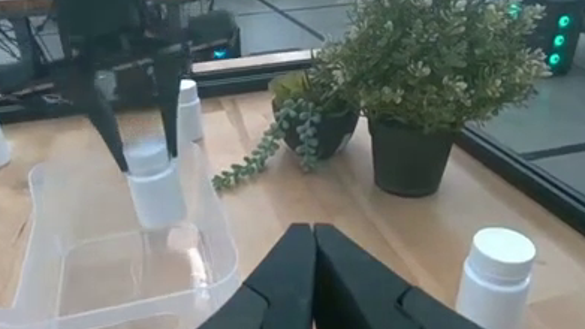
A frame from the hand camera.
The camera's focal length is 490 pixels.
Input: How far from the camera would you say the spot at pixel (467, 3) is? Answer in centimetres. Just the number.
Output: 36.6
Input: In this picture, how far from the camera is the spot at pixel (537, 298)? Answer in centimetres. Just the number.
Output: 35.7
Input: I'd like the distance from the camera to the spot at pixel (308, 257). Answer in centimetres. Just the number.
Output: 8.4
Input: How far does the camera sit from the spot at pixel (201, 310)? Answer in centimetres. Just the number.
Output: 26.0
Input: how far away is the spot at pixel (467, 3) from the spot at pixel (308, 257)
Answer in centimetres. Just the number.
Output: 33.8
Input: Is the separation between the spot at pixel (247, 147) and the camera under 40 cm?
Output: no
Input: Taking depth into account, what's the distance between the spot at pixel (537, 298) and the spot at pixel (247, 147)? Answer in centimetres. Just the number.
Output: 34.8
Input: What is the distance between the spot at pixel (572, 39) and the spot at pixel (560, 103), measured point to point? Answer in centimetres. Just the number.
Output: 45.1
